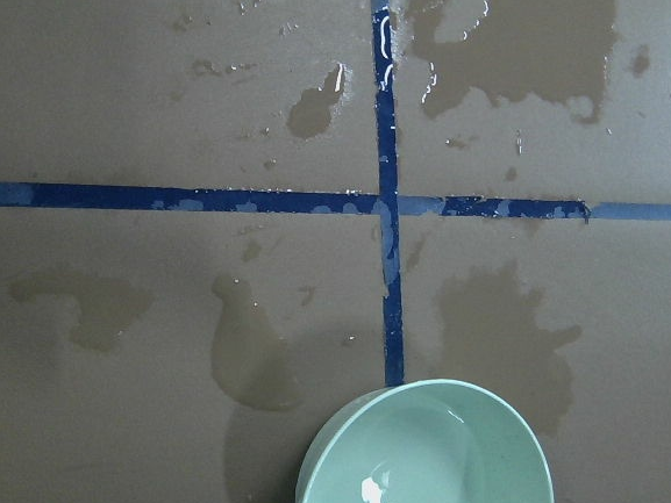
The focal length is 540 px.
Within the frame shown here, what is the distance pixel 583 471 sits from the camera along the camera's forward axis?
30.0cm

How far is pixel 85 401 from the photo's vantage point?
22.2 cm

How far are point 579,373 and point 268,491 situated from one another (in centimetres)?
18.3

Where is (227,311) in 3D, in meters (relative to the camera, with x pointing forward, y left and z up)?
(0.244, 0.049, -0.027)

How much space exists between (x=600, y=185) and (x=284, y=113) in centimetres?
19.1

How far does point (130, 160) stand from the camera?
235mm

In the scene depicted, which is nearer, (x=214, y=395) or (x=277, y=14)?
(x=214, y=395)

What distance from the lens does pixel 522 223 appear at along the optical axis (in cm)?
29.8

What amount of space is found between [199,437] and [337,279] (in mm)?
95

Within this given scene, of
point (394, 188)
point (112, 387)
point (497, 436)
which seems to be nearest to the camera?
point (112, 387)

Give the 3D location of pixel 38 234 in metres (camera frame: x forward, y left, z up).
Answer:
(0.221, 0.121, 0.007)

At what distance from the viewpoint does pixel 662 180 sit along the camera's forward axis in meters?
0.333

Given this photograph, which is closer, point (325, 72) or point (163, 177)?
point (163, 177)

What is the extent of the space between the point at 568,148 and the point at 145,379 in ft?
0.840

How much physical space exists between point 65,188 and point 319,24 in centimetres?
14.1

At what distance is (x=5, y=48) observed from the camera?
0.222 metres

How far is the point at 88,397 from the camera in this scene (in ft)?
0.732

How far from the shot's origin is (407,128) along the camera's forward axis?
10.99 inches

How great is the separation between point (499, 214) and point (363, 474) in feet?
0.498

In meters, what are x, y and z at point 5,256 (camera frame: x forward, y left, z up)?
(0.217, 0.133, -0.002)

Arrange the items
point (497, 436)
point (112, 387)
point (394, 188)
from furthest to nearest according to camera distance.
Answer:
point (394, 188), point (497, 436), point (112, 387)

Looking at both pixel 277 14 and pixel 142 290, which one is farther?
pixel 277 14

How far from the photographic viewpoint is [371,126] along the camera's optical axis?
0.273 metres
